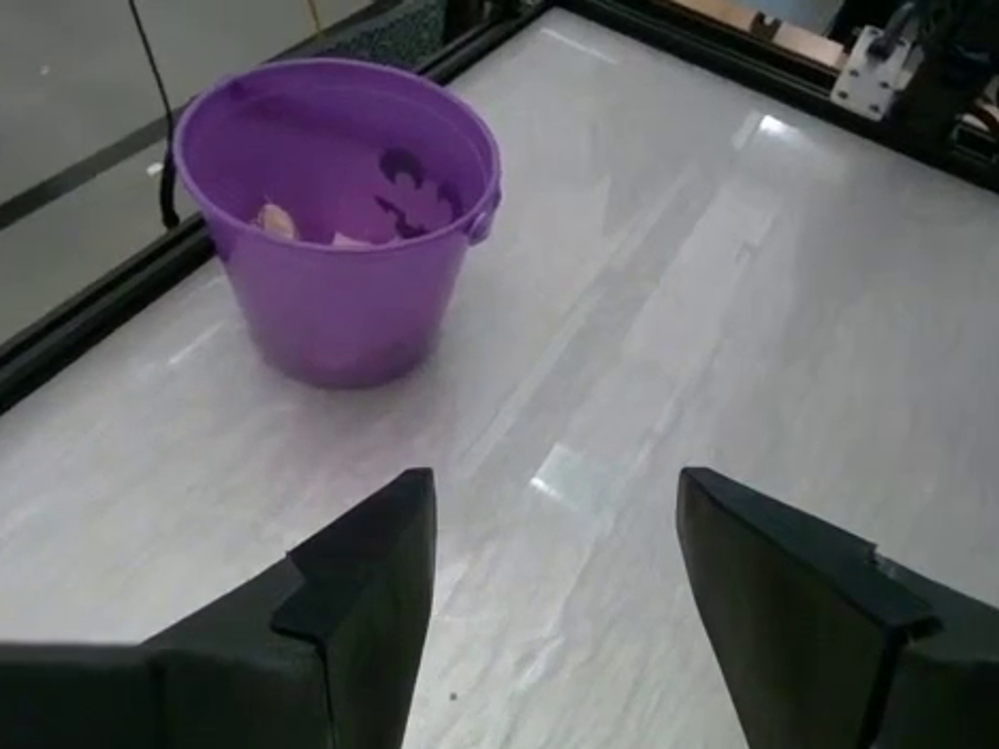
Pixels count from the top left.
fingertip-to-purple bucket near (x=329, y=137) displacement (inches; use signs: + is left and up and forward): 4.1, 2.2, 12.4
